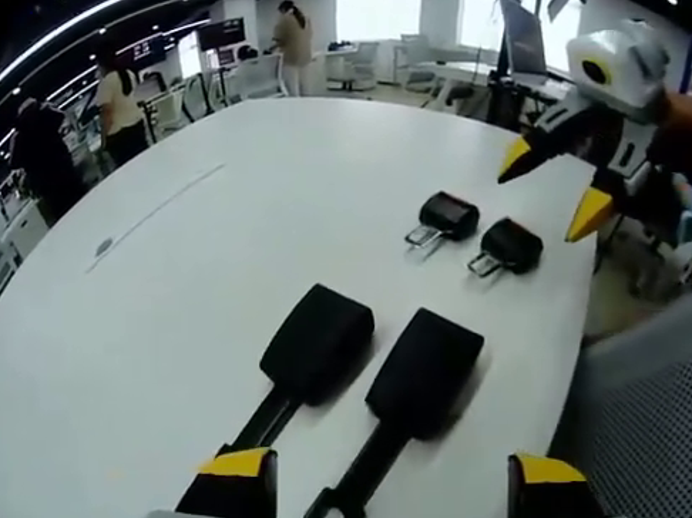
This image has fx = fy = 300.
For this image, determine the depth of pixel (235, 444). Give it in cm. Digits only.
16.1
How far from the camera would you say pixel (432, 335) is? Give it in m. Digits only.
0.176
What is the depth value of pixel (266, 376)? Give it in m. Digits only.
0.199
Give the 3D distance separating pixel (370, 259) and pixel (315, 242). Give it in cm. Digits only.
6.0
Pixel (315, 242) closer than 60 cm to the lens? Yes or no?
Yes.
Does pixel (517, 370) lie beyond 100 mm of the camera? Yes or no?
Yes.
